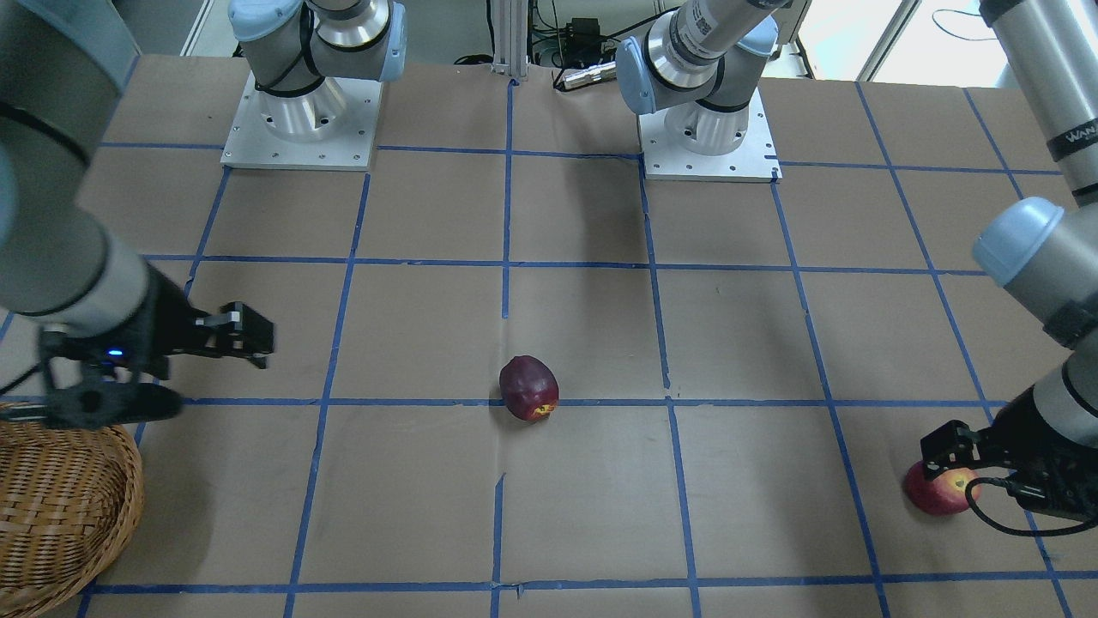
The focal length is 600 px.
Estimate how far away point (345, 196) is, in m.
1.030
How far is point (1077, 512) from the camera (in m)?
0.504
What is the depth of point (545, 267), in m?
0.974
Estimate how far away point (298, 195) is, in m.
1.026
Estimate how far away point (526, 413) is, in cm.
80.3
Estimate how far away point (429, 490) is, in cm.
78.7
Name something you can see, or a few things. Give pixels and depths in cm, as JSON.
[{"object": "dark red apple", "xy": [529, 389], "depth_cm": 79.3}, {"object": "aluminium frame post", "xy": [510, 16], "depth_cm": 108.8}, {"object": "red yellow apple", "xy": [944, 495], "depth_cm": 75.8}, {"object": "wicker basket", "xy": [71, 500], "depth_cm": 74.0}]
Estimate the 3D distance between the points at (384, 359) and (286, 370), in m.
0.140
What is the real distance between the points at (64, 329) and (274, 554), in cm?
46.2
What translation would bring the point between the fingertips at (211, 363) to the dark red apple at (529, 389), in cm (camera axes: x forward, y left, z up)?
21.3, -30.1, -5.2
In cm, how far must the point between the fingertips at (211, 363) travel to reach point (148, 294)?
17.6
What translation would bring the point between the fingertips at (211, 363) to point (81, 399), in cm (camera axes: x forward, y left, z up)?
-17.9, -1.4, -0.9
